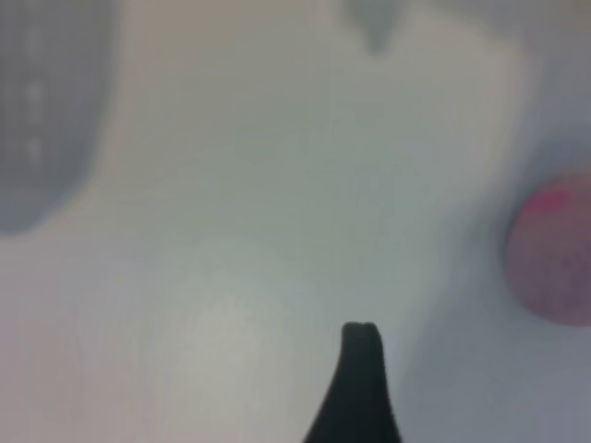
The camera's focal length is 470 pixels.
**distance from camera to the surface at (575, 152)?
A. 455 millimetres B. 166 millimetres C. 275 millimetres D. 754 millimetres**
C

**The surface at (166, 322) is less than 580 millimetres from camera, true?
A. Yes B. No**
A

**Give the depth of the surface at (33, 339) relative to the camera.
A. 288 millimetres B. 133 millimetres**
A

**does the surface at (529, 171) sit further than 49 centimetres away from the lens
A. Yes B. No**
B

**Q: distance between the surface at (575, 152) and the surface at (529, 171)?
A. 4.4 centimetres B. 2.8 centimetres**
B

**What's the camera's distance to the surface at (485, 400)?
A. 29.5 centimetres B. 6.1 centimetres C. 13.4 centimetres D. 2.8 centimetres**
A

